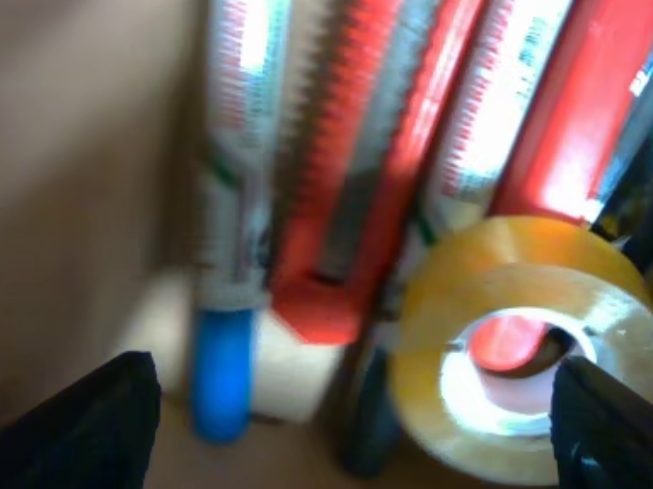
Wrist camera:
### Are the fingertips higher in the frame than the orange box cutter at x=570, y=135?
no

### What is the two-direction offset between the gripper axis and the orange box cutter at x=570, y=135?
right: 45 mm; up: 33 mm

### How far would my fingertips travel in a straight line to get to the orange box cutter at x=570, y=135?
65 mm

